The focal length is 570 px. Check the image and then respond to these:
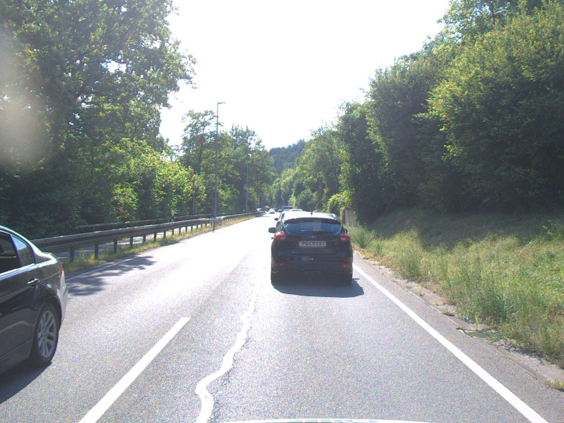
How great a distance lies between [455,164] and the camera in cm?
1895

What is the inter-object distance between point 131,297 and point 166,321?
2.29 metres

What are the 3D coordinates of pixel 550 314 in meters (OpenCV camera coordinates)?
(3.67, 1.35, 7.67)

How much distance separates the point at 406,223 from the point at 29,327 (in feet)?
71.7

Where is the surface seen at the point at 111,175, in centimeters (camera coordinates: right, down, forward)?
(-956, -193, 3229)

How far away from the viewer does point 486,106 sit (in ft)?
54.6

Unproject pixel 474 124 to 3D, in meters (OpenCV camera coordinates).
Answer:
(6.49, -2.78, 18.91)

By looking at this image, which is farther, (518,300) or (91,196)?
(91,196)

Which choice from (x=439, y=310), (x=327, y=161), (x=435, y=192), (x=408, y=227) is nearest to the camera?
(x=439, y=310)

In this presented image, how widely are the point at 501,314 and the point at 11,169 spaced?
18064mm

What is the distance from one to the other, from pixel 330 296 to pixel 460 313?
2353mm

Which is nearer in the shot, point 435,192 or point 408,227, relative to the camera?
point 435,192

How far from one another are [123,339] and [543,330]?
490cm

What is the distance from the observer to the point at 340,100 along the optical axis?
35.7 m

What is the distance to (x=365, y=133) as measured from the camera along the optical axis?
3273 cm

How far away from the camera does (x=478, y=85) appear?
1715cm

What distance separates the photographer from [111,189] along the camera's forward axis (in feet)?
100

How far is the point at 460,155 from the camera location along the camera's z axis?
58.9ft

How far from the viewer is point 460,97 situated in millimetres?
17331

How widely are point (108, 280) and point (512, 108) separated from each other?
1230cm

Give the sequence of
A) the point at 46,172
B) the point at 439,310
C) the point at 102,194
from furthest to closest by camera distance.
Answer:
the point at 102,194
the point at 46,172
the point at 439,310

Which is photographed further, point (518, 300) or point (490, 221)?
point (490, 221)

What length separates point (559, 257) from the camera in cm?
1069
